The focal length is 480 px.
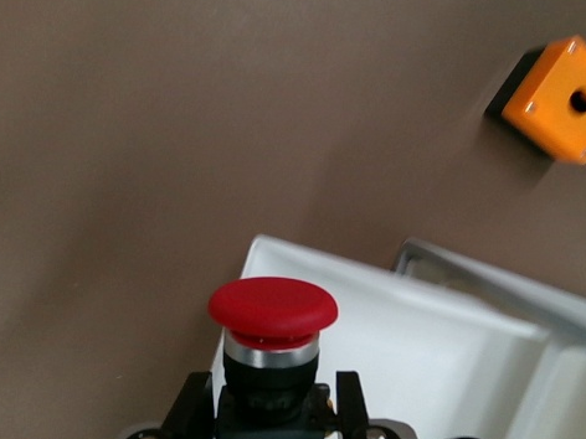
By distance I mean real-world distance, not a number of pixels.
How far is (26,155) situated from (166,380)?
23.5 centimetres

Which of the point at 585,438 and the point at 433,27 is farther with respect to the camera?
the point at 433,27

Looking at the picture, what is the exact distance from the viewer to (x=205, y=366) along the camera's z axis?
17.94 inches

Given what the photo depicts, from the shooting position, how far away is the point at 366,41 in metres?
0.418

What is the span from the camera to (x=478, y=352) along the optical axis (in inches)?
12.39

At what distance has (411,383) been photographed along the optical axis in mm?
312

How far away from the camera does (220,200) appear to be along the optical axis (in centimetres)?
42.9

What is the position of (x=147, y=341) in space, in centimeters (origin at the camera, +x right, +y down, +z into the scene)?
(-13.4, 11.3, 44.4)

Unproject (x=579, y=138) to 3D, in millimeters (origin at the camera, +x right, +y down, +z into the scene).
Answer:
(239, -68, 394)

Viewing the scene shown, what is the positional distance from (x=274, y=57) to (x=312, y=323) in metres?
0.323

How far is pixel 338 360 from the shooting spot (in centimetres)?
30.2

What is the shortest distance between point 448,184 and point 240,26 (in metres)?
0.236

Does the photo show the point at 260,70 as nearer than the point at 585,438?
No

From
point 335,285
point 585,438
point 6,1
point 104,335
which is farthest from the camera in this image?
point 104,335

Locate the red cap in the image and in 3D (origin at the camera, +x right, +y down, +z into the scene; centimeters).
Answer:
(274,305), at (-0.5, 2.5, 14.0)

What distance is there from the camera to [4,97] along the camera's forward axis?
1.287 feet

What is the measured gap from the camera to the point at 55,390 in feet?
1.452

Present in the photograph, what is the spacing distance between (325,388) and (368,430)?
0.039 metres
